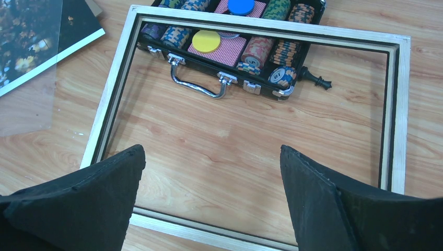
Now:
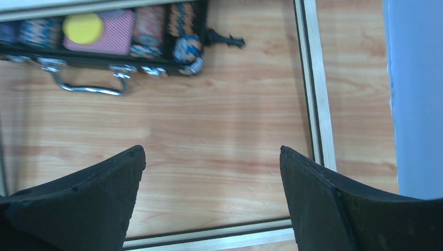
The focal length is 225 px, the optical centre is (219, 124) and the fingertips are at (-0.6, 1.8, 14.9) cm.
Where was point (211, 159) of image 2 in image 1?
[275, 174]
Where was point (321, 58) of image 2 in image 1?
[406, 115]
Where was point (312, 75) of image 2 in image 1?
[393, 127]
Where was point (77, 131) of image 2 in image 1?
[170, 115]
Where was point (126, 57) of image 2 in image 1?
[232, 68]
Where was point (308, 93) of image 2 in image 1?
[385, 142]
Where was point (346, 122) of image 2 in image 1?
[418, 183]
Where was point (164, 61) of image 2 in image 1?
[263, 80]
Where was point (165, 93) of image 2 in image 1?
[251, 107]
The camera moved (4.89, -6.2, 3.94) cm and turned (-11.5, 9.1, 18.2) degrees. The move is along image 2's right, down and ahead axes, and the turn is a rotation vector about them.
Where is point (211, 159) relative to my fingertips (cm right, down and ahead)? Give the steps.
Match in image 1: (275, 174)
Lens distortion: small
Corrected for the turn = (275, 174) rotated by (11.5, -9.1, -18.2) degrees = (243, 114)
Shift in y = 114 − 159 = -45 px
Pixels from centre = 114 − 124 = -10 px
Depth = (focal length × move down − pixels from centre × move ahead) ÷ shift = (225 × (-6.2) − (-10) × 3.94) ÷ (-45) = (-1395 − (-39.4)) ÷ (-45) = -1355.6 ÷ (-45) = 30.1 cm
Right of the camera = (x − centre x) × depth ÷ focal length = (211 − 219) × 30.1 ÷ 225 = -1.1 cm
Down from the camera = (y − centre y) × depth ÷ focal length = (159 − 124) × 30.1 ÷ 225 = 4.7 cm
Offset = (right, down, depth) − fingertips = (-1.1, 4.7, 30.1) − (-0.6, 1.8, 14.9) = (-0.5, 2.9, 15.2) cm
If I closed now, would that point be between the fingertips? no
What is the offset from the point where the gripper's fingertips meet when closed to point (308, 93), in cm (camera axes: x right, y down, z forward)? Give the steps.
Match in image 1: (385, 142)
Lens distortion: small
Corrected for the turn = (385, 142) rotated by (11.5, -9.1, -18.2) degrees = (330, 54)
Shift in y = 54 − 93 = -39 px
Pixels from centre = 54 − 124 = -70 px
Depth = (focal length × move down − pixels from centre × move ahead) ÷ shift = (225 × (-6.2) − (-70) × 3.94) ÷ (-39) = (-1395 − (-275.8)) ÷ (-39) = -1119.2 ÷ (-39) = 28.7 cm
Right of the camera ≈ 11.5 cm
Down from the camera ≈ -3.9 cm
Offset = (right, down, depth) − fingertips = (11.5, -3.9, 28.7) − (-0.6, 1.8, 14.9) = (12.1, -5.7, 13.8) cm
If I closed now, would that point be between the fingertips? no
